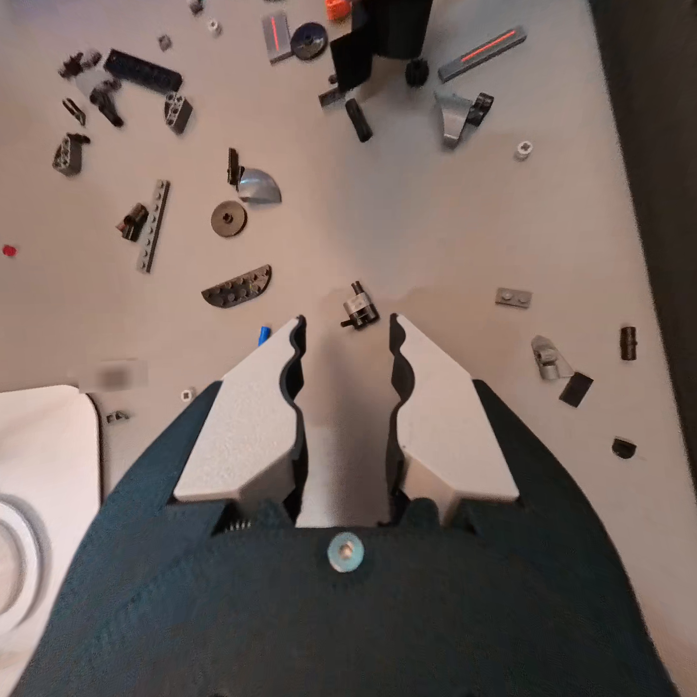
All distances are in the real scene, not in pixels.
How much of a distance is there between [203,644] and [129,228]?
0.767 ft

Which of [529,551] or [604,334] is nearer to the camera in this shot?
[529,551]

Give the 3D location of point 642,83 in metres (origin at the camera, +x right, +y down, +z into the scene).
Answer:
(0.141, -0.127, 0.140)

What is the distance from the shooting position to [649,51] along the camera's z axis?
138 millimetres

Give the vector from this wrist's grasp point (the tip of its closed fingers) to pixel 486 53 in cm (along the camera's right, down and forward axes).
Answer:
(7.7, -15.0, 1.3)

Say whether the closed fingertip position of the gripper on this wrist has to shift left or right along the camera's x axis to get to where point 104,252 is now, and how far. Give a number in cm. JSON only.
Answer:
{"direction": "left", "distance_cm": 17.2}

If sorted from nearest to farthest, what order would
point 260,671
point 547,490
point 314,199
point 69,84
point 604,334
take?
1. point 260,671
2. point 547,490
3. point 604,334
4. point 314,199
5. point 69,84

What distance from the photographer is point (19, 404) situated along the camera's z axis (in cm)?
20.4

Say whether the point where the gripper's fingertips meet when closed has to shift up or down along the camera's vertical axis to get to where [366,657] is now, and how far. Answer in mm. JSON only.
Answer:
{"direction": "down", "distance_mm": 57}

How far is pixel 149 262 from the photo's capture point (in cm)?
19.6

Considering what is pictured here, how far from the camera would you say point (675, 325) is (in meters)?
0.135

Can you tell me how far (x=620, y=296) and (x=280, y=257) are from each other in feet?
0.606

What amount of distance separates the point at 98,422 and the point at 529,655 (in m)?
0.247

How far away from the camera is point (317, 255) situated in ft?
0.583

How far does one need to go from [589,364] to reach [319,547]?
16.1 cm

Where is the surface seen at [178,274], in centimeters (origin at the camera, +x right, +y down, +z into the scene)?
(-11.2, -4.9, 19.4)

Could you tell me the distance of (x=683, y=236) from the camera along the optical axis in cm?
13.2

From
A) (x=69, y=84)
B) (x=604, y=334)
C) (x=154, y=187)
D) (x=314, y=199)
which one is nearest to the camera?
(x=604, y=334)

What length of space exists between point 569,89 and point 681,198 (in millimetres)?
83

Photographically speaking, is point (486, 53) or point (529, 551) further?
point (486, 53)

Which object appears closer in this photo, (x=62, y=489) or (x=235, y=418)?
(x=235, y=418)

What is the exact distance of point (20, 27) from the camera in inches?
9.35

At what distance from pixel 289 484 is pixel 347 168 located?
0.179m

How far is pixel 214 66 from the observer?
0.660 ft

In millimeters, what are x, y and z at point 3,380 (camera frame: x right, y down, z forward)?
(-251, 23, 213)

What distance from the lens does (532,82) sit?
0.162 m

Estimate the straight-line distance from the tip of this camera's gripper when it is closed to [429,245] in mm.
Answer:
65
